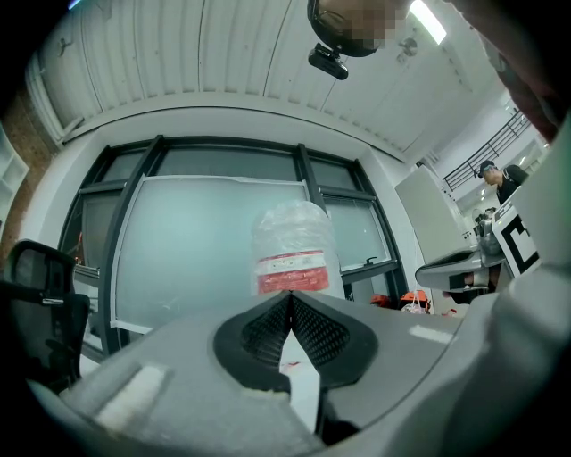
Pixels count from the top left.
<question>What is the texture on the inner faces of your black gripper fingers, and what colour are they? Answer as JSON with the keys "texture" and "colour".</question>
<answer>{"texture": "bumpy grid", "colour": "black"}</answer>
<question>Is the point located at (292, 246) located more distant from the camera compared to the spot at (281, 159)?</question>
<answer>no</answer>
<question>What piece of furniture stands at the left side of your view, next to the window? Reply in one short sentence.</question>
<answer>A black office chair stands next to the window.</answer>
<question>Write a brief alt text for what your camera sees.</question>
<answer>Gripper facing a plastic-wrapped item in a bright workspace</answer>
